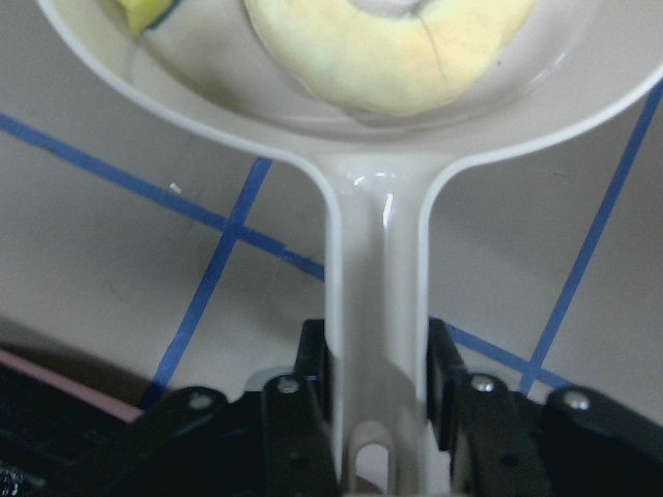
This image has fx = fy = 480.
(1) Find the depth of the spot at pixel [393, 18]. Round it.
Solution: Approximately 17 cm
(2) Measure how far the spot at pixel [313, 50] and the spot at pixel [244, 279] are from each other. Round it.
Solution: Approximately 18 cm
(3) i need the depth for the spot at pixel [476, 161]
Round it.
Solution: Approximately 14 cm
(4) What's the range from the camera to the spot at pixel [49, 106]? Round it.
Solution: Approximately 31 cm
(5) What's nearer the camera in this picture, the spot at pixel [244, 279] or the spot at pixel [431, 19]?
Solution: The spot at pixel [431, 19]
